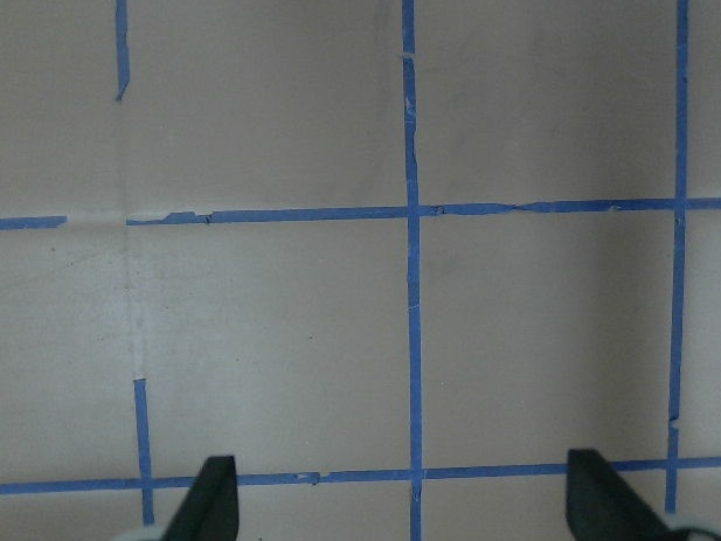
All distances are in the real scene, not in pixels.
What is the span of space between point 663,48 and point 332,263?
34.3 centimetres

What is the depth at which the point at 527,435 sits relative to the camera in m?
0.499

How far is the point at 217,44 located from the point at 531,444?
0.450 metres

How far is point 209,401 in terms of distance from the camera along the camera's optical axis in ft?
1.603

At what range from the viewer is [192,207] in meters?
0.473

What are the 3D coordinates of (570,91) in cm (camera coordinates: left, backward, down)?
(-18.3, -47.3, -15.6)

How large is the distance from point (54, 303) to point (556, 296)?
0.446 metres

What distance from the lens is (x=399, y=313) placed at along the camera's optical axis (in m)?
0.486

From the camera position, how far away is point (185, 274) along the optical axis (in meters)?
0.478

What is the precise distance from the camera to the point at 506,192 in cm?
47.9

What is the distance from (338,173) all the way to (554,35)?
0.221 metres

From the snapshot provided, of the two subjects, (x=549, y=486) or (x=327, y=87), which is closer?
(x=327, y=87)

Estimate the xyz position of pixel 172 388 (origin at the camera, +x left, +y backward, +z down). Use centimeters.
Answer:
(16.9, -48.7, 10.6)

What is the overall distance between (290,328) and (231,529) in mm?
347

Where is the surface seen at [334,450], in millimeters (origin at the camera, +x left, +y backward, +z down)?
(23, -495, 164)

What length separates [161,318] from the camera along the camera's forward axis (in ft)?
1.578

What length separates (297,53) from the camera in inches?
18.26

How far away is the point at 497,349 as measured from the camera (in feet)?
1.611

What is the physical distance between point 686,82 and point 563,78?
109 mm

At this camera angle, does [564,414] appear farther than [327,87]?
Yes
